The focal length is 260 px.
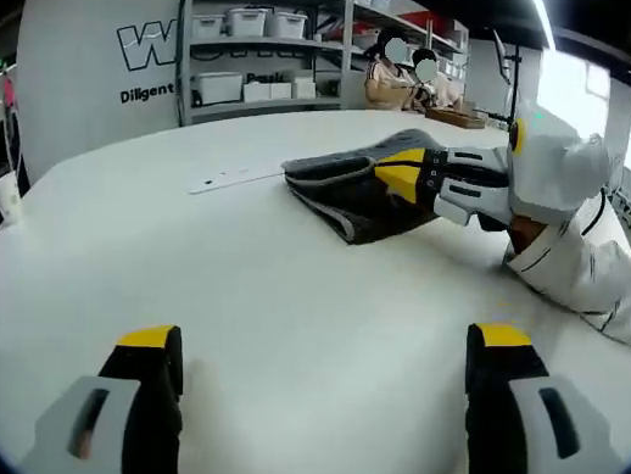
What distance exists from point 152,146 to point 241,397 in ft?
2.13

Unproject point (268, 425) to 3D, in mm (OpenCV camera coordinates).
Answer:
(-24, 95, 102)

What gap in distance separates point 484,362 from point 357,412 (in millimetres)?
70

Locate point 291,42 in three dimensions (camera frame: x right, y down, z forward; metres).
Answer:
(-0.210, -1.598, 1.676)

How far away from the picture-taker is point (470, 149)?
198 millimetres

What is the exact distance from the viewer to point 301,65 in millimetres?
2454

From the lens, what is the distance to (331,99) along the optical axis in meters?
2.25

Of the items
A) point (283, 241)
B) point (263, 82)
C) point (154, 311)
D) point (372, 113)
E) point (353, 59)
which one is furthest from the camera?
point (353, 59)

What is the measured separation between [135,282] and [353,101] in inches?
72.86

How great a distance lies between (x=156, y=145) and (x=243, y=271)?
1.848 ft

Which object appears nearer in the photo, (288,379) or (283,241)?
(288,379)

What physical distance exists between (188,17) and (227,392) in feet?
6.79

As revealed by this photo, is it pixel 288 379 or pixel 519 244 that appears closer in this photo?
pixel 288 379

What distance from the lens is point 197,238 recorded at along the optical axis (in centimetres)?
23.0

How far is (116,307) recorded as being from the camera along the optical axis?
0.15 metres

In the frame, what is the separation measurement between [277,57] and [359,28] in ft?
4.23

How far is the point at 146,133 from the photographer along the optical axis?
1.90 meters

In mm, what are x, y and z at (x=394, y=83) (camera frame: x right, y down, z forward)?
(491, -951, 1348)

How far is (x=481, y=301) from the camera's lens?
0.555ft

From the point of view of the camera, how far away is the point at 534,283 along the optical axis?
0.16m

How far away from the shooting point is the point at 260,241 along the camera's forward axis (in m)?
0.23

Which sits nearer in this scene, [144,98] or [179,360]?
[179,360]

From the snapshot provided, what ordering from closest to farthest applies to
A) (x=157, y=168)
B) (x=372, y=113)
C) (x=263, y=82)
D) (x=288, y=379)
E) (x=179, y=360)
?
(x=179, y=360) → (x=288, y=379) → (x=157, y=168) → (x=372, y=113) → (x=263, y=82)
